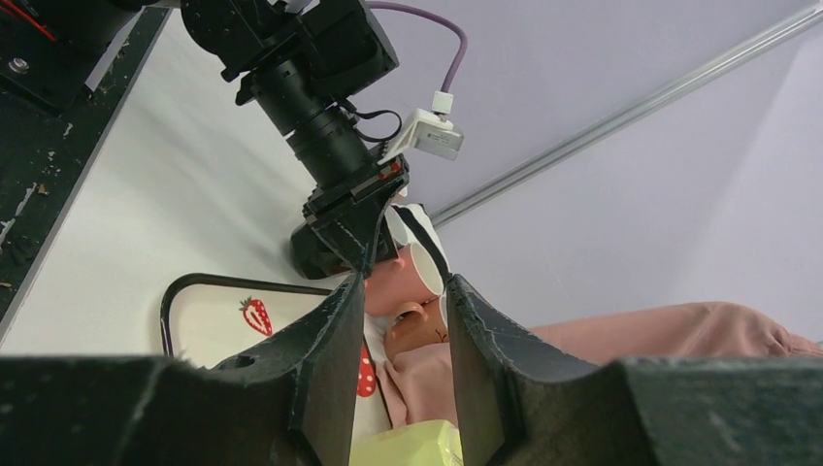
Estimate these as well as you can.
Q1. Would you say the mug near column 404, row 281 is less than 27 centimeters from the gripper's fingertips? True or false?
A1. false

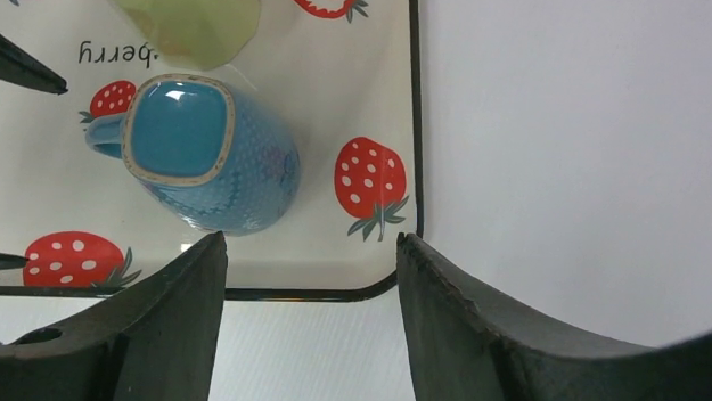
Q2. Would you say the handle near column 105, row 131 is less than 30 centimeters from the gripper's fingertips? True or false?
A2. true

